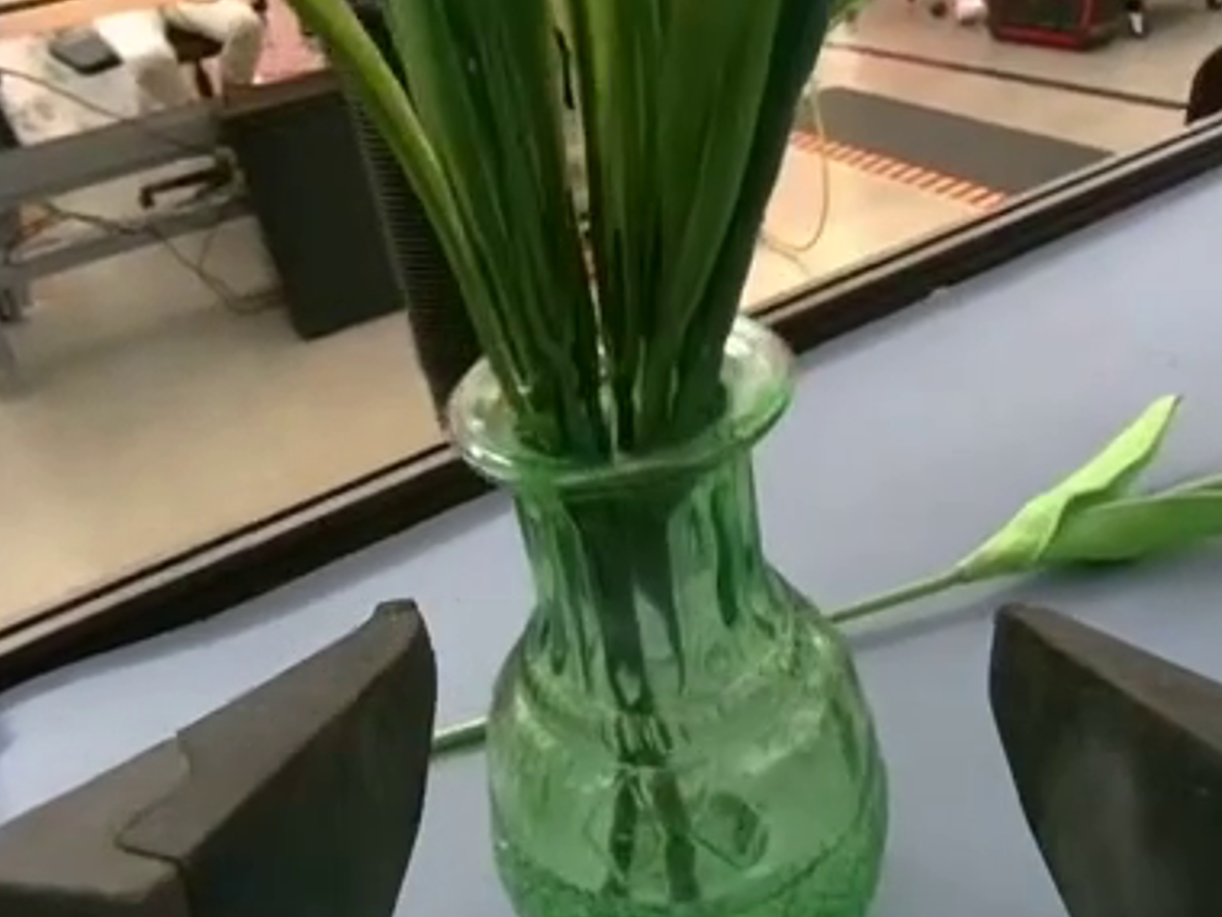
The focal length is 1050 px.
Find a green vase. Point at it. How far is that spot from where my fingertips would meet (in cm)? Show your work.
Where the fingertips would meet: pixel (720, 650), depth ~ 11.0 cm
Green vase: pixel (683, 744), depth ~ 15.9 cm
Ahead = object depth - fingertip depth = 15.9 - 11.0 = 4.9 cm
Right of the fingertips ~ -0.1 cm
Down from the fingertips ~ 2.3 cm
Total distance = sqrt(ahead**2 + right**2 + down**2) = sqrt(4.9**2 + (-0.1)**2 + 2.3**2) = 5.4 cm
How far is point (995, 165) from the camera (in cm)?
286.8
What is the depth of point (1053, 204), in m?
0.480
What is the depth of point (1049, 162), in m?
2.809
